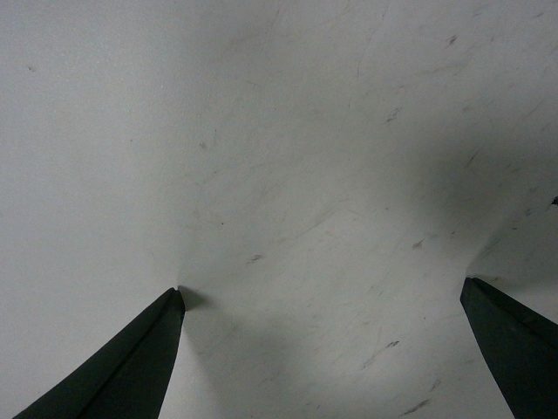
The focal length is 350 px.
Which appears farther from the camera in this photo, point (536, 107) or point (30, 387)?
point (30, 387)

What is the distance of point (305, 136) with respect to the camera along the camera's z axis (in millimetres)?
93

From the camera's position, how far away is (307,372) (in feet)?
0.363

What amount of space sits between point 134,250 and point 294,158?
52 mm

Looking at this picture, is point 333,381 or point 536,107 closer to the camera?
point 536,107

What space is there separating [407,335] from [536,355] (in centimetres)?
3.8

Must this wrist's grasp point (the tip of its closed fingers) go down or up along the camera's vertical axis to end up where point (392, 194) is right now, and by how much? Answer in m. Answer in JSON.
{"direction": "up", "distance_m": 0.028}

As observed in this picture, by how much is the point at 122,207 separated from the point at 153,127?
2.4 centimetres

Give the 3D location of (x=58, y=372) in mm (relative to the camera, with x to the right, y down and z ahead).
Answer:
(-71, 51, 111)

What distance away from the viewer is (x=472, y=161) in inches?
3.68

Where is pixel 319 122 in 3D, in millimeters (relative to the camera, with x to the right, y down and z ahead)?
(11, -24, 92)

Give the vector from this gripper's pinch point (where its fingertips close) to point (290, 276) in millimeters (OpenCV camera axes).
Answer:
(-4, -4, 2)

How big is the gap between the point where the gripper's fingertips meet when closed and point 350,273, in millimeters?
14

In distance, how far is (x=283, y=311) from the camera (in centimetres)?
10.5

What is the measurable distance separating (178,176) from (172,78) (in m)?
0.025

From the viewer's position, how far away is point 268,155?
0.308ft

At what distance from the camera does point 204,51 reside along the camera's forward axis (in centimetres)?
8.7

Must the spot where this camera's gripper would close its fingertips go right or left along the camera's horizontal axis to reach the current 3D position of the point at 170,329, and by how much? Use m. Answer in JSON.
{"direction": "left", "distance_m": 0.035}

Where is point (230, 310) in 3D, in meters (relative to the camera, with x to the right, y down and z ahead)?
(-0.015, 0.029, 0.105)

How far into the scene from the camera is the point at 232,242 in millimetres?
99

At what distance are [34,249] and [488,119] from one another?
5.21 inches

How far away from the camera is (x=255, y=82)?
0.089 m

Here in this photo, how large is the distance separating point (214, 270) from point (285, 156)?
0.039m

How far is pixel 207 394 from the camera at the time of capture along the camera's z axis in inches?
4.39
